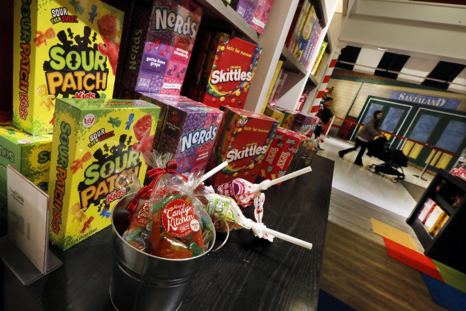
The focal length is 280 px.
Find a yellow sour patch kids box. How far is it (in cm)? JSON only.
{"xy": [95, 161], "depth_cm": 46.2}
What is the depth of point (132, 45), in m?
0.61
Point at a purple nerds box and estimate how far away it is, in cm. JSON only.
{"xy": [186, 129], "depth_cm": 63.3}
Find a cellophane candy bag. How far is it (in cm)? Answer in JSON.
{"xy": [170, 215], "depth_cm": 40.7}
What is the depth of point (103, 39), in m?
0.51
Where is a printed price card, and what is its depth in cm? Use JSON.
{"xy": [28, 217], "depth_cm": 42.6}
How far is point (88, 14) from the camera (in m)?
0.47
